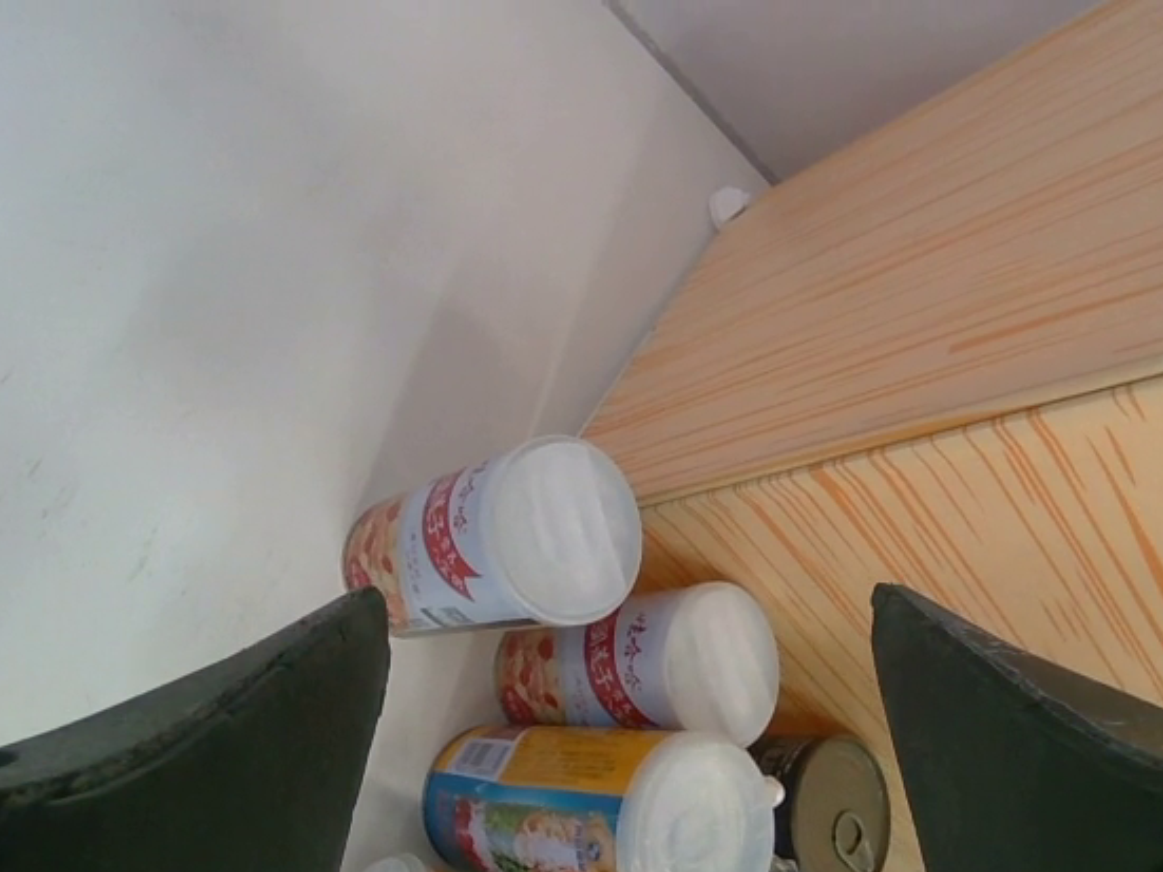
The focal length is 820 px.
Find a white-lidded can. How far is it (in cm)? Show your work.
Position in the image: (528, 537)
Edges: (488, 462), (496, 622)
Span in the image = √((496 − 488)² + (622 − 462)²) = 160 px
Actual span ≈ 5.6 cm
Distance = focal length × actual span ÷ span in the image = 820 × 5.6 ÷ 160 = 28.7 cm
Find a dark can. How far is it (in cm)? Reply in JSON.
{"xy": [832, 822], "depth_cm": 37.4}
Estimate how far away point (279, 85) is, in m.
0.371
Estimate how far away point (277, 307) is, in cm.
35.2
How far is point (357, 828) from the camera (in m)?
0.335
